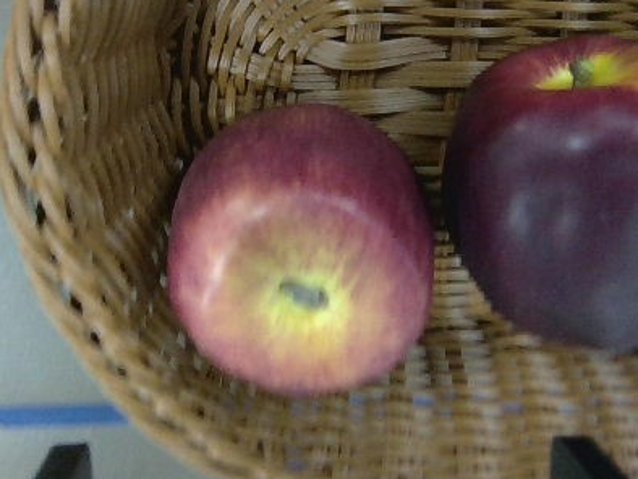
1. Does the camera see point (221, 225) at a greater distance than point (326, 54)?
Nope.
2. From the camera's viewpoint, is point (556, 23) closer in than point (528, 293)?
Nope.
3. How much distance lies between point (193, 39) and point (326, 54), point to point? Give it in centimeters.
4.2
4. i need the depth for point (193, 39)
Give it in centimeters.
22.8
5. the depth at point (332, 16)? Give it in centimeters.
22.9
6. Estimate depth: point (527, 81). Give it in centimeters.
20.2
